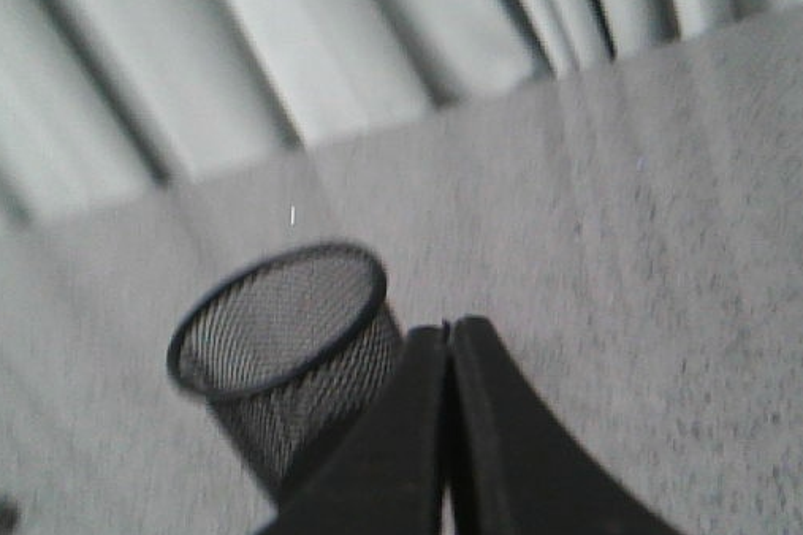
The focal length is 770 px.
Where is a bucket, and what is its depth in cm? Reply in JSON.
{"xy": [281, 336], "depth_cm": 34.4}
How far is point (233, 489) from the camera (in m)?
0.354
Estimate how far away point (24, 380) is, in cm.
50.3
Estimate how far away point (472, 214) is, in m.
0.507
